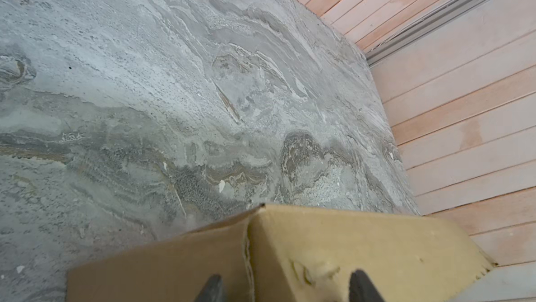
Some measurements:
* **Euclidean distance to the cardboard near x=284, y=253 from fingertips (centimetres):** 1
